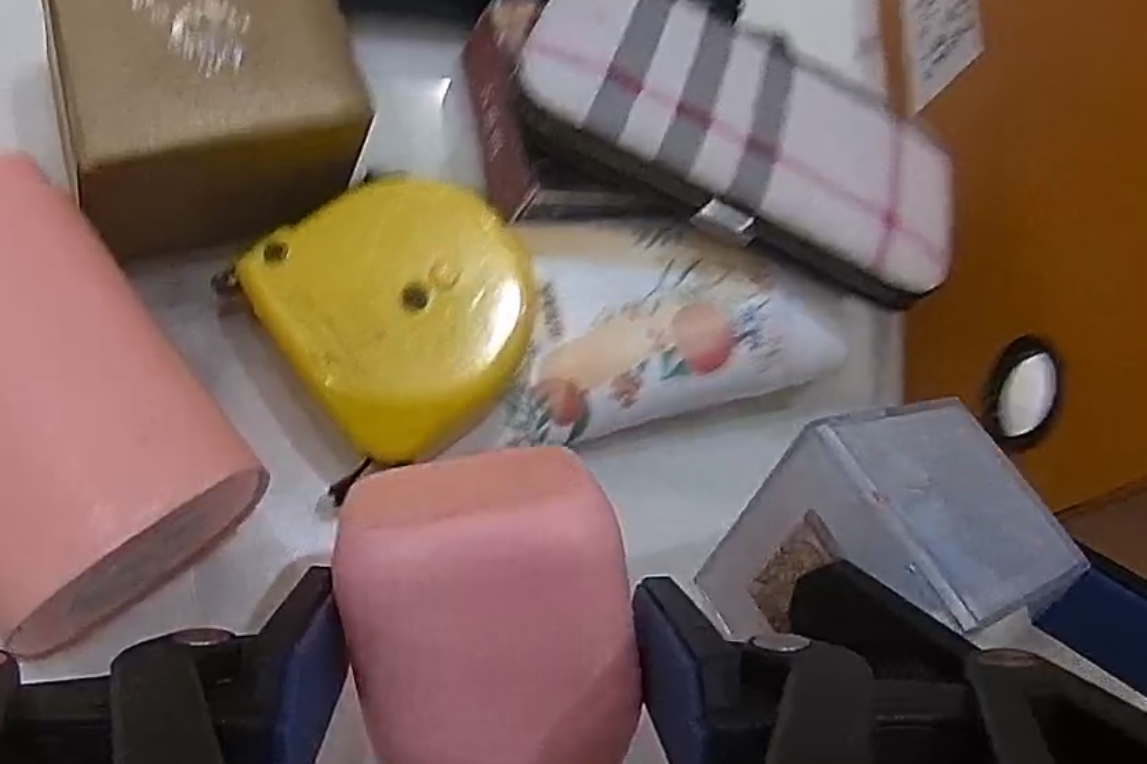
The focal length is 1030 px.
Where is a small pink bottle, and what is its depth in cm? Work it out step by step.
Position in the image: (484, 606)
Edge pixels: (355, 692), (638, 651)
Size in pixels = sqrt((638 - 355)^2 + (692 - 651)^2) = 286 px
True size ≈ 3.7 cm
Depth = focal length * true size / size in pixels = 1030 * 3.7 / 286 = 13.3 cm
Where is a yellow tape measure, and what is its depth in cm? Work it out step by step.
Position in the image: (401, 316)
Edge pixels: (329, 202), (484, 413)
Size in pixels = sqrt((484 - 329)^2 + (413 - 202)^2) = 262 px
True size ≈ 5.3 cm
Depth = focal length * true size / size in pixels = 1030 * 5.3 / 262 = 20.8 cm
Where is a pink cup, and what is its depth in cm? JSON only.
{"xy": [15, 371], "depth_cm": 14.8}
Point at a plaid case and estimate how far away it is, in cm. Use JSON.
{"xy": [746, 151], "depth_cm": 21.4}
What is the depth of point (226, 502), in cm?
16.7
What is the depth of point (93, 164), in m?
0.17
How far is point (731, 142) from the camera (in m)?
0.21
